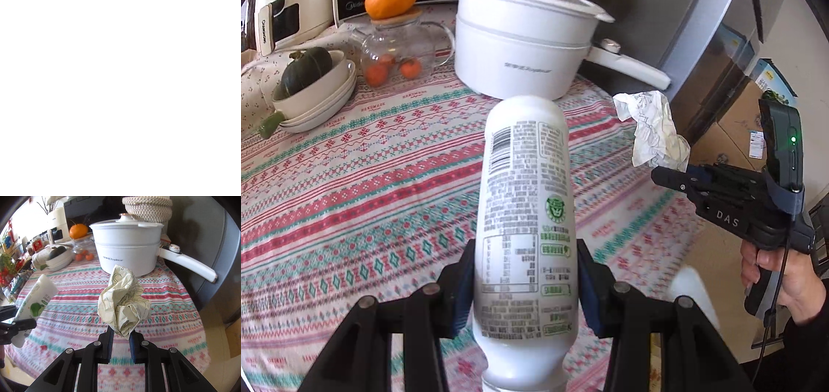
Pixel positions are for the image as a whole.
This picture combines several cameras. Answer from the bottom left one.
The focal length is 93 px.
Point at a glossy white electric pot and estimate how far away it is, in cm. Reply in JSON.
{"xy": [128, 251], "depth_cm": 20.9}
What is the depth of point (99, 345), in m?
0.075
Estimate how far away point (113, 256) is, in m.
0.230
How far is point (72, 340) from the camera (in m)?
0.183
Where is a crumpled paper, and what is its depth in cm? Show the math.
Pixel: (124, 303)
Edge pixels: (104, 322), (139, 283)
Size in pixels = √((139 - 104)² + (322 - 283)²) = 52 px
Physical size ≈ 6.2 cm
Distance from the camera = focal length · physical size / size in pixels = 93 · 6.2 / 52 = 11.1 cm
